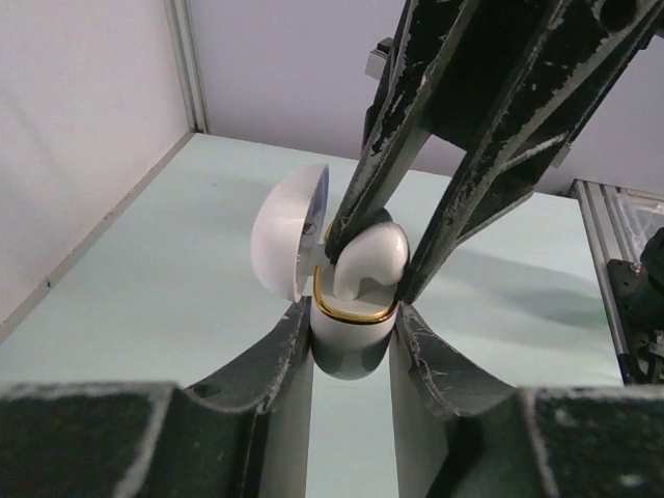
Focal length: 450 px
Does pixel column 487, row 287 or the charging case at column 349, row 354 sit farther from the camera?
pixel column 487, row 287
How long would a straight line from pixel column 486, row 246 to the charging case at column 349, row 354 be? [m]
0.594 metres
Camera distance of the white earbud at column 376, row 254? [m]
0.108 metres
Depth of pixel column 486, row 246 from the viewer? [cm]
66.0 centimetres
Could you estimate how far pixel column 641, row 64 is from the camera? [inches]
25.3 inches
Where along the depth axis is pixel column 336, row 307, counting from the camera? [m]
0.107 metres
